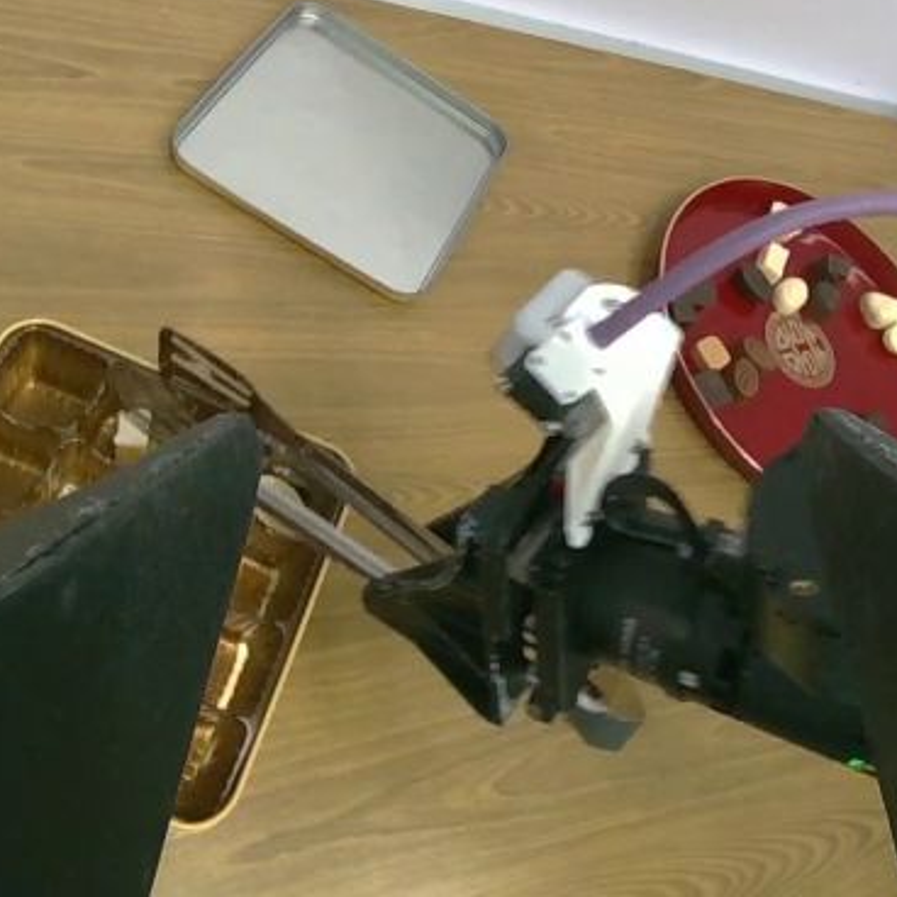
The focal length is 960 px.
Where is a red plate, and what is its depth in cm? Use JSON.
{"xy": [834, 361], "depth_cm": 77.8}
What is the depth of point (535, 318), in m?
0.292
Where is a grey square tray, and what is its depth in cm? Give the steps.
Pixel: (325, 130)
Edges: (226, 71), (467, 220)
Size in the image = √((467 − 226)² + (220 − 71)²) = 283 px
Physical size ≈ 18.8 cm
Distance from the camera = focal length × physical size / size in the image = 960 × 18.8 / 283 = 63.8 cm
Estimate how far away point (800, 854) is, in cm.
56.2
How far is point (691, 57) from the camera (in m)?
0.909
